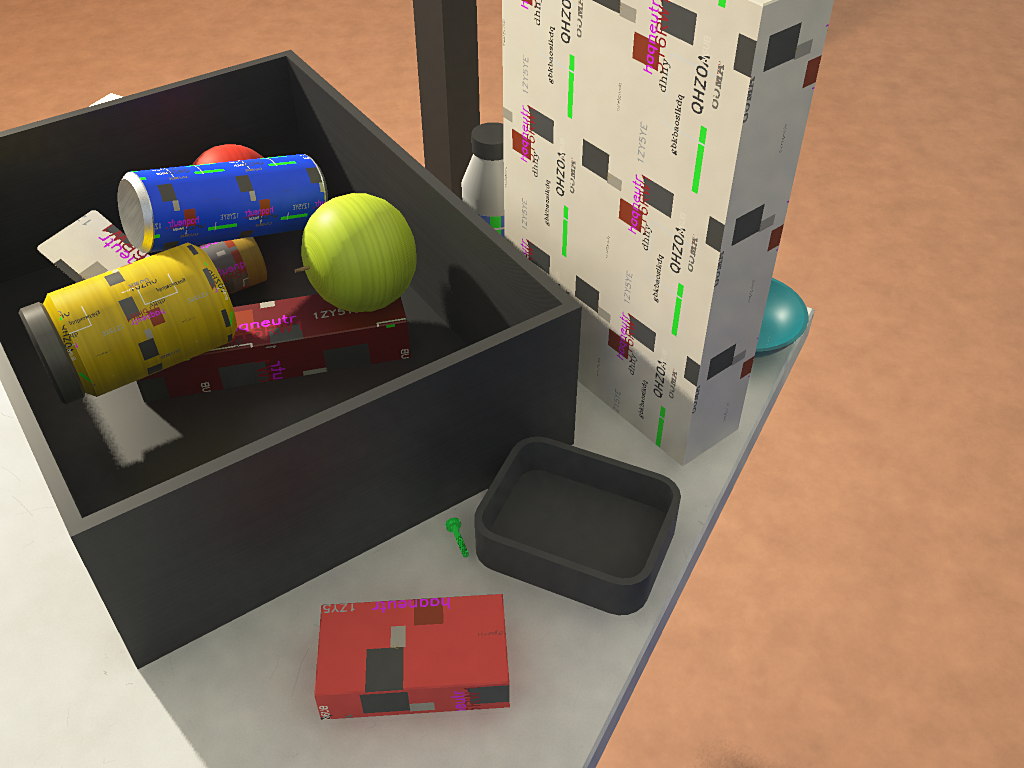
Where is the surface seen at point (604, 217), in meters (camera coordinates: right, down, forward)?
(0.056, -0.100, 0.606)

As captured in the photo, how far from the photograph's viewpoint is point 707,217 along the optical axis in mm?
534

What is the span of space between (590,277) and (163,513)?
299mm

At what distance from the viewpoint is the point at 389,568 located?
1.979 ft

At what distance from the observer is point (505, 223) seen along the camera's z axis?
0.700 meters

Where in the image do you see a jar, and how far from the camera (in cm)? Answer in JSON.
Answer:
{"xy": [130, 322], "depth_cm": 61.9}

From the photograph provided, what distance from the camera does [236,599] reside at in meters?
0.568

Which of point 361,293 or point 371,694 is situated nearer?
point 371,694

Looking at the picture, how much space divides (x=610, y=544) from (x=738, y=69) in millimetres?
286

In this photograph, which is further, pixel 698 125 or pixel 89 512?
pixel 89 512

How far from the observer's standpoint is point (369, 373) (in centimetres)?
72.1

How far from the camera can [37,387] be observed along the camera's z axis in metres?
0.712

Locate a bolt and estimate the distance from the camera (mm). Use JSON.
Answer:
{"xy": [454, 528], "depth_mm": 616}

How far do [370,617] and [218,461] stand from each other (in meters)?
0.121

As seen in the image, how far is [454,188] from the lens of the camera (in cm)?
228.9

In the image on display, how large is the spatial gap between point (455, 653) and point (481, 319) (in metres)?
0.254

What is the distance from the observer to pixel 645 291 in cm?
60.6

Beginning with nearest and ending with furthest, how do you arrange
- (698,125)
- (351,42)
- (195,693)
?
(698,125) < (195,693) < (351,42)

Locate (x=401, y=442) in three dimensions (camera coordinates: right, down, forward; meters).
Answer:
(-0.063, 0.033, 0.570)
